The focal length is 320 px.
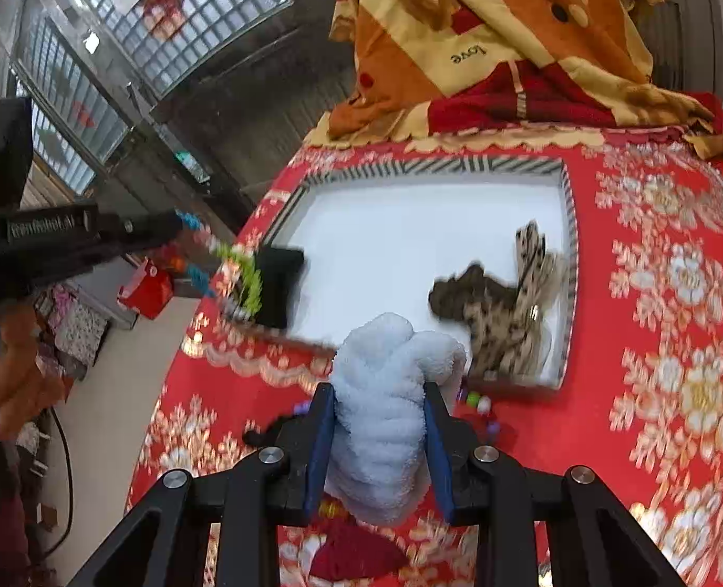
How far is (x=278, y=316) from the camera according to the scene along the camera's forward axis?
31.3 centimetres

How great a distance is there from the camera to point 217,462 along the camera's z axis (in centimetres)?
26.9

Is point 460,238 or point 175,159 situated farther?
point 175,159

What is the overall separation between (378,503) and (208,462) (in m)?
0.256

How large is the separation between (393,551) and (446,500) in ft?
0.526

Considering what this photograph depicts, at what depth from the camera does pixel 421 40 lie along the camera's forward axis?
404 millimetres

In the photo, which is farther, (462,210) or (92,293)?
(92,293)

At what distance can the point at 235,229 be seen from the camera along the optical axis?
1288mm

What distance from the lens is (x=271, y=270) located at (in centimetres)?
33.0

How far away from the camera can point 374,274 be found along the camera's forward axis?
0.317 m

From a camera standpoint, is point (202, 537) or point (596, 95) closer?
point (202, 537)

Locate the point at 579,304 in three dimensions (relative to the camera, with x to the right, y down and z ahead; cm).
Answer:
(17.2, 0.7, 21.5)

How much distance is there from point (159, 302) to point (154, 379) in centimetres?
66.2

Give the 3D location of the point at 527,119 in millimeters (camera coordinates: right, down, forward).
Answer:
(225, -244, 358)

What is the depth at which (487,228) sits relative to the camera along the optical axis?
290 millimetres

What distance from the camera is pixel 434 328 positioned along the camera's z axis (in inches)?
10.07

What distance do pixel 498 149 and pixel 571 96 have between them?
165 millimetres

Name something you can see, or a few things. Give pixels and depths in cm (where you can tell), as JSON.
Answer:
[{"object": "bracelet", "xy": [244, 274]}, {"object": "striped tray", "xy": [421, 167], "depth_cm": 34.2}, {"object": "fluffy pale blue scrunchie", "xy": [384, 410], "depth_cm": 10.6}]
